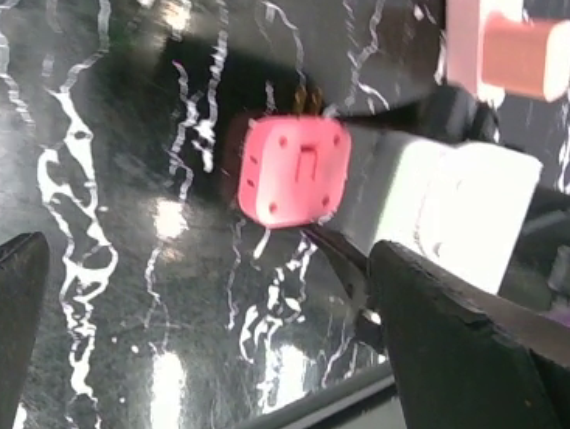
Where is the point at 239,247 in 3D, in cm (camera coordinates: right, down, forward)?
(-2.6, 1.8, 34.0)

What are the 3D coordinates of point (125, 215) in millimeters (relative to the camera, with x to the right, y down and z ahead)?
(-76, 0, 283)

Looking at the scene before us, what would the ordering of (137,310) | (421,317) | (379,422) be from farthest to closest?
(379,422) → (137,310) → (421,317)

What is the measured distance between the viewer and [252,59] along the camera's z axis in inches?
11.90

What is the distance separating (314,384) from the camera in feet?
1.419

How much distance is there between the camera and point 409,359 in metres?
0.130

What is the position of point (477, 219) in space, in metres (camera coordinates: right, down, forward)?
(0.059, 0.001, 0.196)

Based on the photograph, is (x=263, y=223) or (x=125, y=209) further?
(x=263, y=223)

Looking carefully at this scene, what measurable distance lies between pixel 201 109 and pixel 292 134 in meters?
0.050

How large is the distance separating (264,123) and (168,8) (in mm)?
78

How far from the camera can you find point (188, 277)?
323mm

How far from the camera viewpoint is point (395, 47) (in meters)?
0.371

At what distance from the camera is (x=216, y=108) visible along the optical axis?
0.977 ft

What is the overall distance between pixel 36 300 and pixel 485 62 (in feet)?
1.081

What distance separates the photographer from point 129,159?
27.4 cm

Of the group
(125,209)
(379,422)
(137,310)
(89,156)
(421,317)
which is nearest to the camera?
(421,317)

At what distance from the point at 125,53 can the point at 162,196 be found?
0.073 metres

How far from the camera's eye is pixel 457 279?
0.396 feet

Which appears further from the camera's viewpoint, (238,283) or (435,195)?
(238,283)

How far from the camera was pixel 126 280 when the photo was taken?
29.7 centimetres

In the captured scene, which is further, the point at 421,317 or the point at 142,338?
the point at 142,338

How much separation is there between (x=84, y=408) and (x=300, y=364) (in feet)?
0.510

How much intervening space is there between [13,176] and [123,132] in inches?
2.07
